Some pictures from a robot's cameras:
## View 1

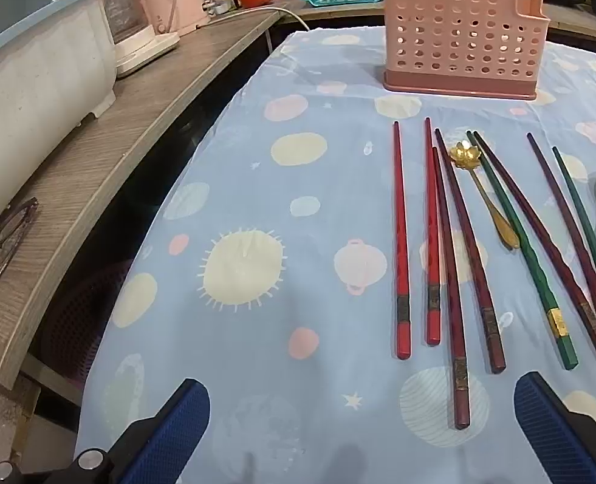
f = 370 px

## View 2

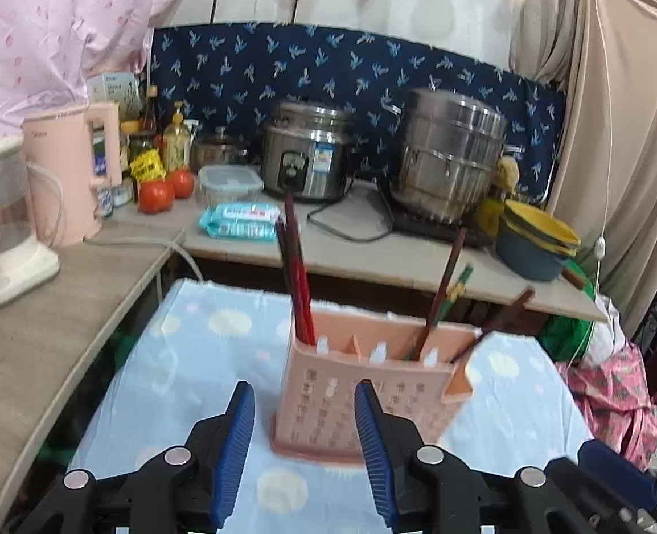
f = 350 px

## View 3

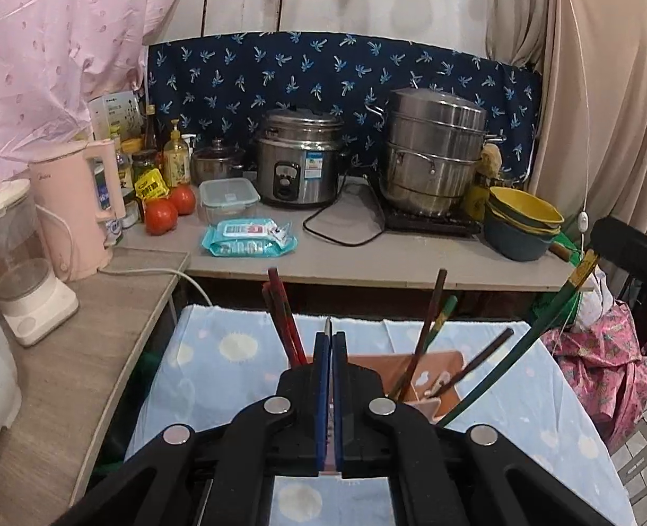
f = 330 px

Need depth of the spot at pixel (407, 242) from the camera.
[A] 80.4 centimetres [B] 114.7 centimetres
A
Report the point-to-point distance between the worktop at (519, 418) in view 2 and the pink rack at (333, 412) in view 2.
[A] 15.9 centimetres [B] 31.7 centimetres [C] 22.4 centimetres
B
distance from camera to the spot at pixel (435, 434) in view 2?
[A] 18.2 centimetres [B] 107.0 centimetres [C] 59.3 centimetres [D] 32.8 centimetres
D
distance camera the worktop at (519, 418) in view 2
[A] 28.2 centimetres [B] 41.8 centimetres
B
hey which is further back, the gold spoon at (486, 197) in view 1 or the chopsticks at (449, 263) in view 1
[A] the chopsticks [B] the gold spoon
B
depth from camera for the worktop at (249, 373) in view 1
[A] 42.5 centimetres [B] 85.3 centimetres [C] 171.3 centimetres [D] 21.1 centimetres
D
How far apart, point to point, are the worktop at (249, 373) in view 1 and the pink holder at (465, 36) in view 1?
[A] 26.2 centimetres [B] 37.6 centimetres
B
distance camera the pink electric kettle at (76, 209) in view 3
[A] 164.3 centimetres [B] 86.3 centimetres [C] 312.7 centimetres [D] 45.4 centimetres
D
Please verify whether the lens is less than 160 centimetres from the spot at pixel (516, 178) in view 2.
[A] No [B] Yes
B
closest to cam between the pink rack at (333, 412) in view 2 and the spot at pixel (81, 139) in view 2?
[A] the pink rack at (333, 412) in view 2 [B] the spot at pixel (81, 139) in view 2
A
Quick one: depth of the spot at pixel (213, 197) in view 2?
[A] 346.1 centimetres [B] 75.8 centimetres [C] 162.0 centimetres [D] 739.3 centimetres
B
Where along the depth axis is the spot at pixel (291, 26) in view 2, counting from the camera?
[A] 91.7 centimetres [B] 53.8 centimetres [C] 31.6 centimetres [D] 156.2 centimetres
A
